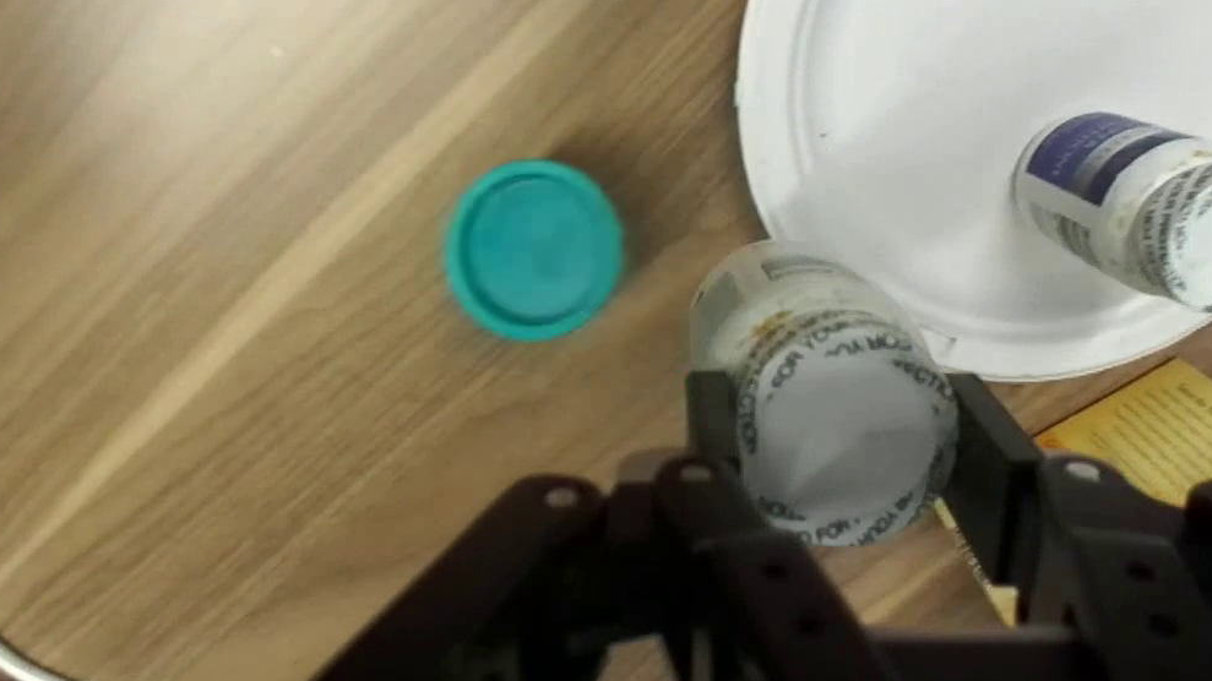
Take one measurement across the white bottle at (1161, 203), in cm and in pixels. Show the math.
Actual size ≈ 4.4 cm
Edges: (1133, 287), (1184, 135)
Size in the image = √((1184 - 1133)² + (287 - 135)²) = 160 px
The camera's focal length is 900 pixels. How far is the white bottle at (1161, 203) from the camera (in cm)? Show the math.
Depth = focal length × actual size / size in the image = 900 × 4.4 / 160 = 24.8 cm
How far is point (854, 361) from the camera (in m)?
0.153
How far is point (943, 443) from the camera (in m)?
0.157
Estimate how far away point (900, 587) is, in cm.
38.4
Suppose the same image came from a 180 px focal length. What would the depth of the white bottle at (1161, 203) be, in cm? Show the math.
Depth = focal length × actual size / size in the image = 180 × 4.4 / 160 = 5.0 cm
